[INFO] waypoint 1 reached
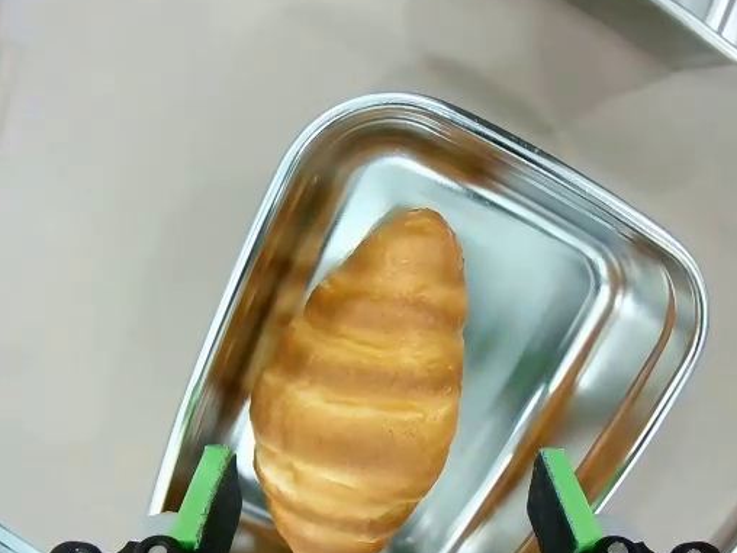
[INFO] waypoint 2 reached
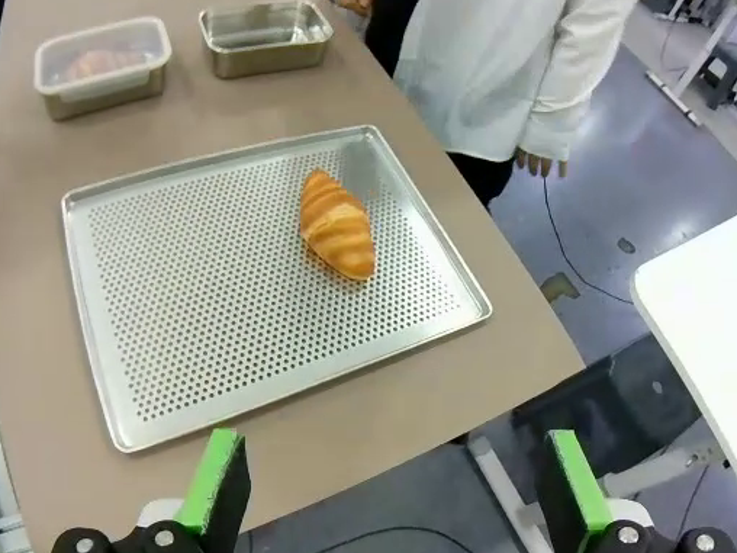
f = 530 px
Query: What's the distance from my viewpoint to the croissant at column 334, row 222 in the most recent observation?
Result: Around 53.5 cm
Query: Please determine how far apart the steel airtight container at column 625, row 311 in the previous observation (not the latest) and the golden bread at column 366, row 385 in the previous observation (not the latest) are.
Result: Around 9.0 cm
